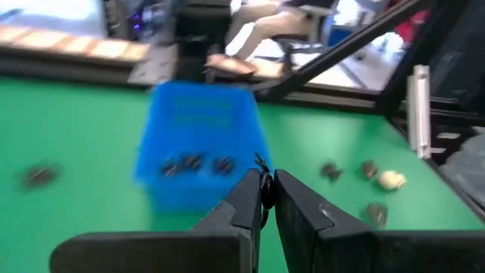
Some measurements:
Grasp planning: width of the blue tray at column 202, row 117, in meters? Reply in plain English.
The blue tray at column 202, row 117 is approximately 0.115 m in width.

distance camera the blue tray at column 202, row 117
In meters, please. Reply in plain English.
The z-distance from the camera to the blue tray at column 202, row 117 is 0.323 m.

